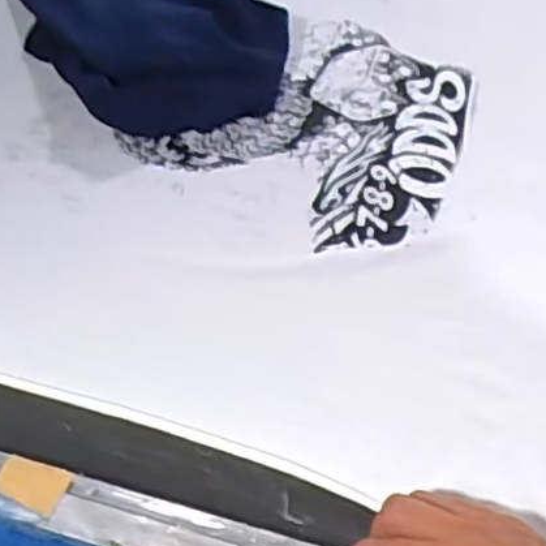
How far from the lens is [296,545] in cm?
48.1

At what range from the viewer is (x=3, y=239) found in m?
0.65

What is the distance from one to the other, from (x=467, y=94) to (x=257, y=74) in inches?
7.39

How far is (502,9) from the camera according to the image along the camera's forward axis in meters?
0.86

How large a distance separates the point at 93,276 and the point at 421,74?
1.144 ft

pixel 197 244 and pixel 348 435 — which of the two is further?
pixel 197 244

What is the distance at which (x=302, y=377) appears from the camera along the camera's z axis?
0.57 metres

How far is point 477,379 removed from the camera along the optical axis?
22.51 inches

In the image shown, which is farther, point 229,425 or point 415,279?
point 415,279

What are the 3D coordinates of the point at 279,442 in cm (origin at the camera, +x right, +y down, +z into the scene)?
(0.4, 11.3, 54.2)

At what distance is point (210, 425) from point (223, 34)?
13.90 inches

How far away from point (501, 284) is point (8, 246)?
0.39 meters

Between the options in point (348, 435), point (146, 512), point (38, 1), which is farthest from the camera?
point (38, 1)

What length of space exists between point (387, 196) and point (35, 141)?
30.6 centimetres

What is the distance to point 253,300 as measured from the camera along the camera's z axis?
0.61 m

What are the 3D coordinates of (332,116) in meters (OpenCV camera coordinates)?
(0.053, -0.138, 0.716)

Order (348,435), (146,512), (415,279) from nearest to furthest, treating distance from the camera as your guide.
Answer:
(146,512)
(348,435)
(415,279)

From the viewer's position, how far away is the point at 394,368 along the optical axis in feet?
1.90

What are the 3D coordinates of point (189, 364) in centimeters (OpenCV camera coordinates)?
(-6.0, 6.5, 58.0)

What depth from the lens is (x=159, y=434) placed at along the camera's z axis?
55.1 cm

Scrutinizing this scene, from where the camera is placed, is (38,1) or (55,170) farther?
(38,1)

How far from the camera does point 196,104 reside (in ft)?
2.29

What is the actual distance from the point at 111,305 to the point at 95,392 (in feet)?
0.25
